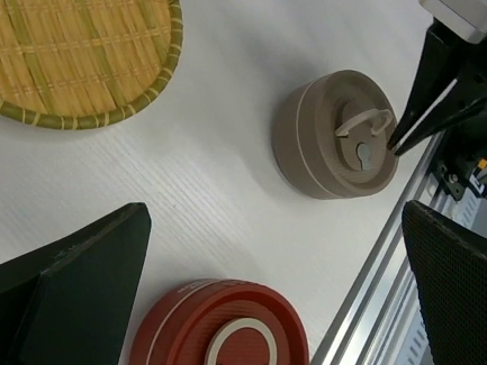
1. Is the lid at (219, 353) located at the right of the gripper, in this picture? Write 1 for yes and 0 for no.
0
